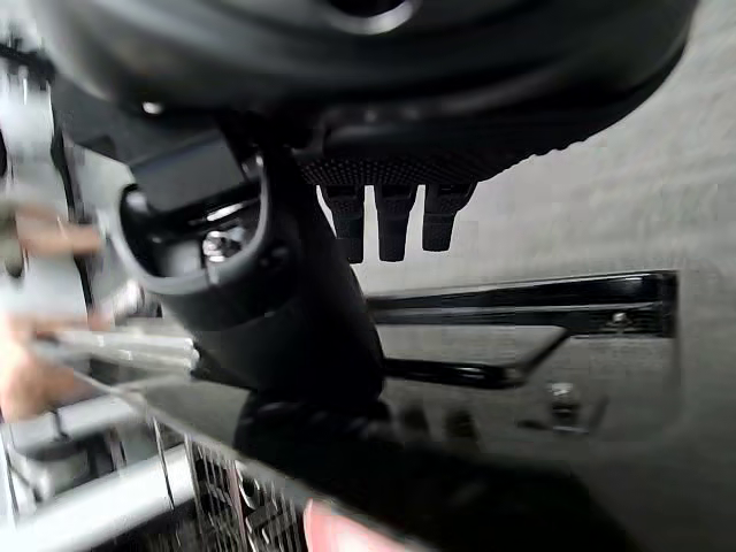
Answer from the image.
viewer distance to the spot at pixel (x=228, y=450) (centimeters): 6.6
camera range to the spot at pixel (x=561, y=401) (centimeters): 8.4
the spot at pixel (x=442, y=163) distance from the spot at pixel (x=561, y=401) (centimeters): 6.3
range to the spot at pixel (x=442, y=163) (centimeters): 7.2
